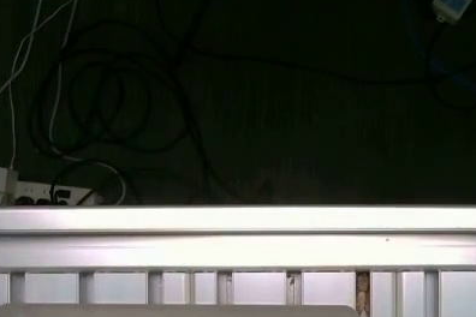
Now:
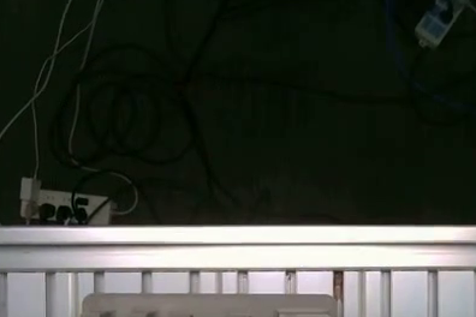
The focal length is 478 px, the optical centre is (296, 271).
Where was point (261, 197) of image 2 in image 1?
[262, 189]
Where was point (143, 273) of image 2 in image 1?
[82, 274]
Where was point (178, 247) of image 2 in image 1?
[131, 238]
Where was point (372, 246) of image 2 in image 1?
[410, 236]
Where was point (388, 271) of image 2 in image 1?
[434, 273]
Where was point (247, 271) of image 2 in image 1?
[231, 272]
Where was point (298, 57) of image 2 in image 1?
[303, 33]
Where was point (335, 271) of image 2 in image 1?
[359, 272]
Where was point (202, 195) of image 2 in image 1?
[196, 187]
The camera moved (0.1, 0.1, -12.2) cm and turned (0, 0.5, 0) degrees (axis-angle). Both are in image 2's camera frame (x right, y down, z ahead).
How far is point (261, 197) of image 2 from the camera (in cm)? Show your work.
In image 1: (262, 189)
Lens distortion: small
With the camera's turn undone = (262, 189) rotated by (0, -0.5, 0) degrees = (258, 189)
Disparity in y = 189 - 197 = -8 px, too small to triangulate
Depth ~ 121.5 cm
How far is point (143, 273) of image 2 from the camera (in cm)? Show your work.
In image 1: (82, 274)
Lens distortion: small
With the camera's turn undone = (82, 274) rotated by (0, -0.5, 0) degrees = (77, 274)
Disparity in x = 77 - 143 = -66 px
Pixels from centre = 77 - 296 = -219 px
Depth = (focal length * move right - pixels from centre * move ahead) / disparity = (478 * 0.1 - (-219) * (-12.2)) / (-66) = (47.8 - 2671.8) / (-66) = -2624 / (-66) = 39.8 cm
